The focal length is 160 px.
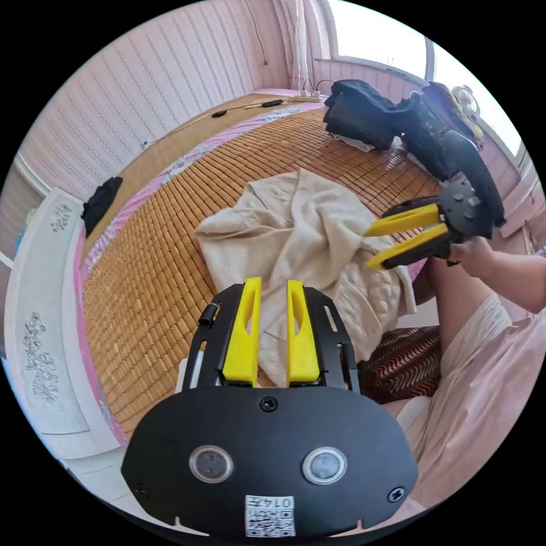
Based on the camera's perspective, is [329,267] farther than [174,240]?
No

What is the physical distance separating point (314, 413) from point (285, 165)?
732mm

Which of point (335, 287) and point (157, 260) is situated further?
point (157, 260)

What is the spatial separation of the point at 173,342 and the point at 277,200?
561mm

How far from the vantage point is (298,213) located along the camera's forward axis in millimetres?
451

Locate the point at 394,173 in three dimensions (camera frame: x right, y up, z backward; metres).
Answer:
(0.523, 0.457, -0.488)

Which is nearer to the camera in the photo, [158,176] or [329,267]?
[329,267]

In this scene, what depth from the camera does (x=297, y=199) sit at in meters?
0.475

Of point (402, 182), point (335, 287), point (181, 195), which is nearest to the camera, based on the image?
point (335, 287)

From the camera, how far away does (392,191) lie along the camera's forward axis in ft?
1.508

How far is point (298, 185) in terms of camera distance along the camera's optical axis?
50.7 cm

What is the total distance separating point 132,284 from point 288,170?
0.786 m

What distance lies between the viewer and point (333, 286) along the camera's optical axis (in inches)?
14.72

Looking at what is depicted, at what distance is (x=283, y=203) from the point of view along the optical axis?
49.3 centimetres

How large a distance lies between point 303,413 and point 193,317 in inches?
17.79

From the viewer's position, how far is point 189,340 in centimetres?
40.1

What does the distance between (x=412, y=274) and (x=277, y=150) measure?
75.6cm

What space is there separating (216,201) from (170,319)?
17.77 inches

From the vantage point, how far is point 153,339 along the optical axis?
1.386ft

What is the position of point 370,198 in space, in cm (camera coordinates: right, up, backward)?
(33.4, 27.9, -46.0)

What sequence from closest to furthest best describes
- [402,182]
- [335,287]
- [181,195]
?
[335,287], [402,182], [181,195]

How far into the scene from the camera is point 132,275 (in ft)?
1.711

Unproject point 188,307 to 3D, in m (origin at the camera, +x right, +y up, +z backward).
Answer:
(-0.255, -0.084, -0.432)
